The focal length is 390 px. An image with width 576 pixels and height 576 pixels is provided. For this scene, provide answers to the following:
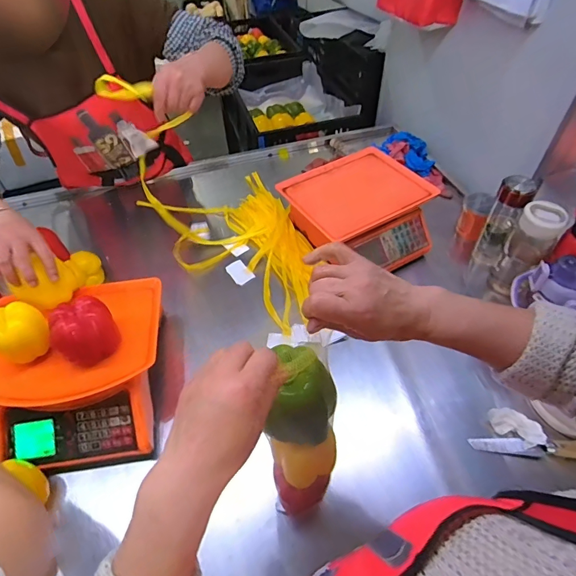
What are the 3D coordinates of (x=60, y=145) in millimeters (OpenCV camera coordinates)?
(-532, -335, 905)

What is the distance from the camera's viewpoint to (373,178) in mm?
956

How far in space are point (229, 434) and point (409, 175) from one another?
32.56 inches

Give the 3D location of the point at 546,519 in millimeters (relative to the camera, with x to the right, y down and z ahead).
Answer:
(176, 157, 277)

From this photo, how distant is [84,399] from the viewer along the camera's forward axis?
2.053 feet

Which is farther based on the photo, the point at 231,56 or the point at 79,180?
the point at 79,180

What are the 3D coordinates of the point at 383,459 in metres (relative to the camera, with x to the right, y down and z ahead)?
(0.162, 0.290, 0.683)

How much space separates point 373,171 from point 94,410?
79.6 cm

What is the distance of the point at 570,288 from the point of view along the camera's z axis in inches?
25.61

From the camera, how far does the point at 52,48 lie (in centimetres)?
78.2

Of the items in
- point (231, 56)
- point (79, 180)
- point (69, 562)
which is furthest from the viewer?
point (79, 180)

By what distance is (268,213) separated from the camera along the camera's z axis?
1.02m

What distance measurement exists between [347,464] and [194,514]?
0.45 m

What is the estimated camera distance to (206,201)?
111.7 cm

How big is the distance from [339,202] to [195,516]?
2.421ft

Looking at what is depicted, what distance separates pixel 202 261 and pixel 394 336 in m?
0.64

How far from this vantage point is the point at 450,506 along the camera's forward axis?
13.40 inches

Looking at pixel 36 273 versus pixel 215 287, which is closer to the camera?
pixel 36 273

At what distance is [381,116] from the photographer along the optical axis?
158.6cm

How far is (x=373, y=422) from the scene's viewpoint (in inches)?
28.06

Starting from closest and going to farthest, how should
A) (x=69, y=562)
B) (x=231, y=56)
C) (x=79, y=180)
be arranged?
(x=69, y=562)
(x=231, y=56)
(x=79, y=180)

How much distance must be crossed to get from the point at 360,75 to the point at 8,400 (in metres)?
1.50

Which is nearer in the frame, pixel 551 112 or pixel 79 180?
pixel 551 112
